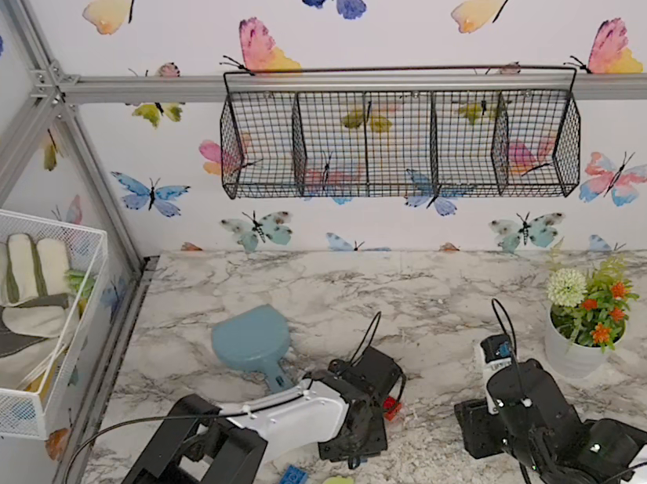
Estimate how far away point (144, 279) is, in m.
1.235
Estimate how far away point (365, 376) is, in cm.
78.5
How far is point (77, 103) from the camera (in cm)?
97.6
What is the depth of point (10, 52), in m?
0.872
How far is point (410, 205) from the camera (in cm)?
117.7
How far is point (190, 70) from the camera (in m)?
0.953
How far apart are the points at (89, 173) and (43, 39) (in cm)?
22.9
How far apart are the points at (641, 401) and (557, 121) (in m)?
0.499
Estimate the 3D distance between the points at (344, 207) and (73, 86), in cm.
50.0
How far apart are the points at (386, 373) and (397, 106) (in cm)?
44.8
